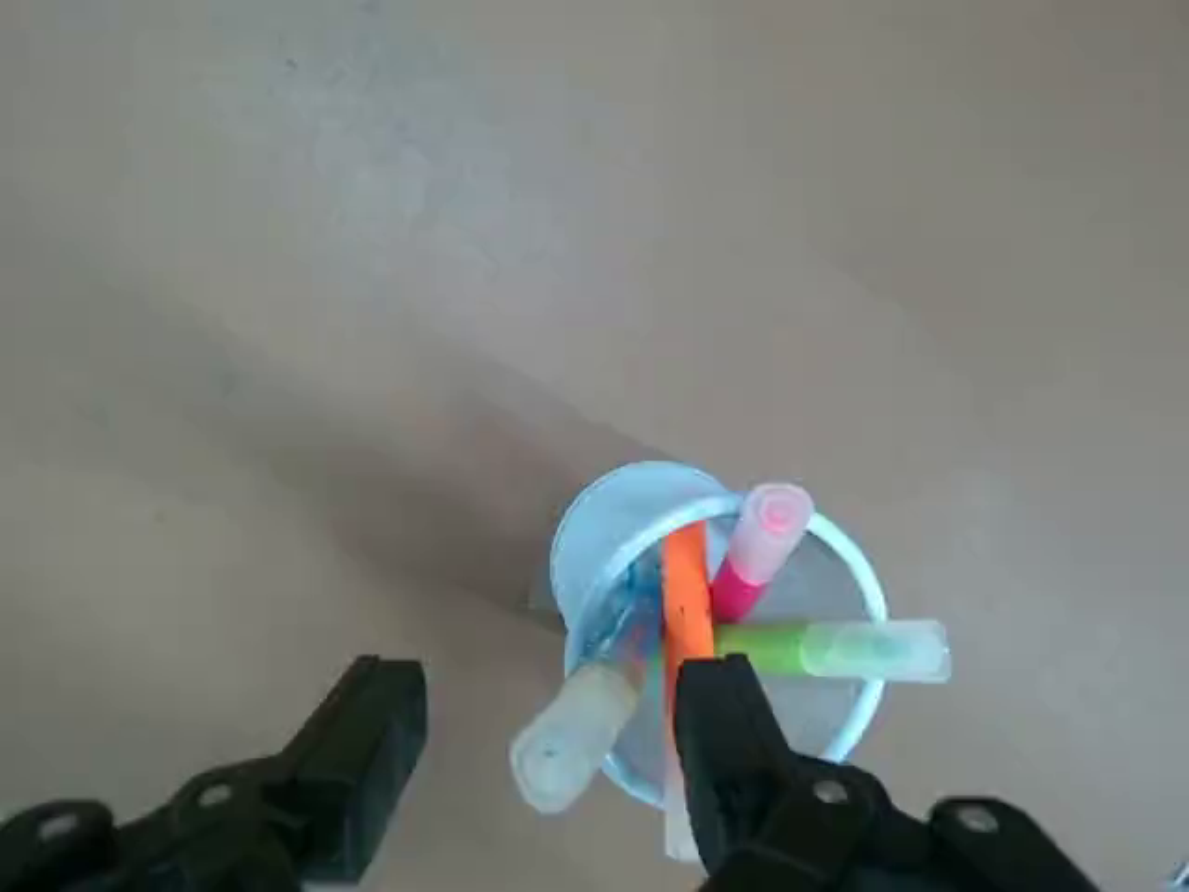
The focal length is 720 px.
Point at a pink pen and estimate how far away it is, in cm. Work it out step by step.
Position in the image: (777, 510)
Endpoints: (731, 542), (780, 564)
Size in pixels = √((780 - 731)² + (564 - 542)²) = 54 px
Actual size ≈ 1.3 cm
Distance = focal length × actual size / size in pixels = 720 × 1.3 / 54 = 17.3 cm
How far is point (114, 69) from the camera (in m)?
0.23
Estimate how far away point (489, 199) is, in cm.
25.3
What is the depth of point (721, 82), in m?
0.26
